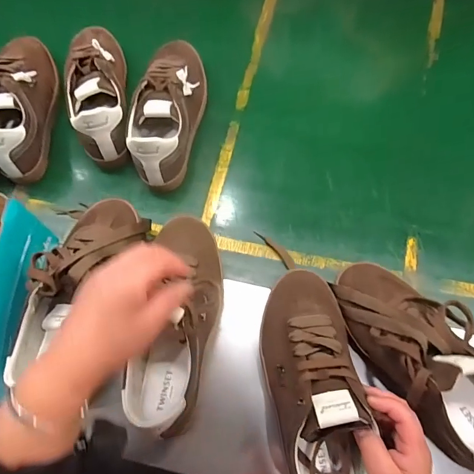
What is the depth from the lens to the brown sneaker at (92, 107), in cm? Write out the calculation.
Edge pixels: (97, 26), (99, 167)
Real span across the line of sight ≈ 22.2 cm
Span in the image = √((99 − 97)² + (167 − 26)²) = 141 px
Focal length ≈ 380 px
Depth = focal length × real span / span in the image = 380 × 22.2 / 141 = 59.8 cm
